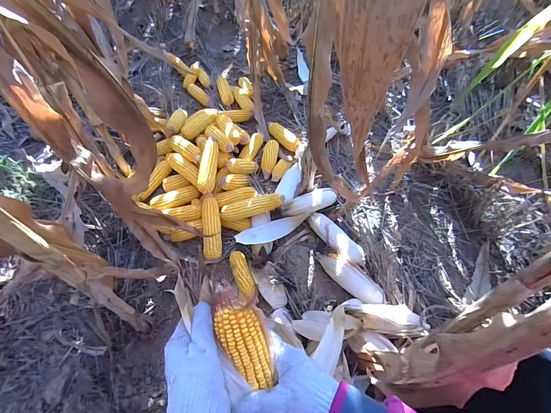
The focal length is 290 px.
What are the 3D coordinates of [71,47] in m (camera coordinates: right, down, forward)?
(-0.214, -0.168, 0.296)

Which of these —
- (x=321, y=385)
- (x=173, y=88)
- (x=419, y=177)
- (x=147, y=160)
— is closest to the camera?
(x=321, y=385)

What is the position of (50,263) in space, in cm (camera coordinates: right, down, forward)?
(-33.4, 8.5, 42.4)

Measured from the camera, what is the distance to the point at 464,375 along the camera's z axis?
31.0cm

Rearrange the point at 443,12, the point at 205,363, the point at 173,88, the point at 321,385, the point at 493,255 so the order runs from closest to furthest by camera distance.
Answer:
the point at 205,363 < the point at 321,385 < the point at 443,12 < the point at 493,255 < the point at 173,88

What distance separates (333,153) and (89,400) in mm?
976

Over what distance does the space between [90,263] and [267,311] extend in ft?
1.558

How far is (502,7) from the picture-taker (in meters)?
1.440

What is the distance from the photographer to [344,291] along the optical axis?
33.43 inches

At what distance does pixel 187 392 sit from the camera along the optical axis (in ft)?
0.949

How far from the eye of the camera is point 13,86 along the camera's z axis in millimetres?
380

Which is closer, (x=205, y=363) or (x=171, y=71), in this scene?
(x=205, y=363)

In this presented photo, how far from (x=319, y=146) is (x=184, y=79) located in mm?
999

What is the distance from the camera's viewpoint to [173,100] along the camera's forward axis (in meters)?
1.277

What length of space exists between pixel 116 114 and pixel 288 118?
919mm

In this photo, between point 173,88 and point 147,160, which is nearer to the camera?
point 147,160

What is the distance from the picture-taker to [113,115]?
39.2cm

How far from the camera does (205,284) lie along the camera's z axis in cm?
36.3

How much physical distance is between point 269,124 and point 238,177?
34.7 centimetres

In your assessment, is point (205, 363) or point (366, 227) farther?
point (366, 227)

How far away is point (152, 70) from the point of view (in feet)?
4.534

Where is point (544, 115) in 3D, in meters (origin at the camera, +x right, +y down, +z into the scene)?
(0.692, -0.236, 0.783)

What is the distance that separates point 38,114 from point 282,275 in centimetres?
65.7
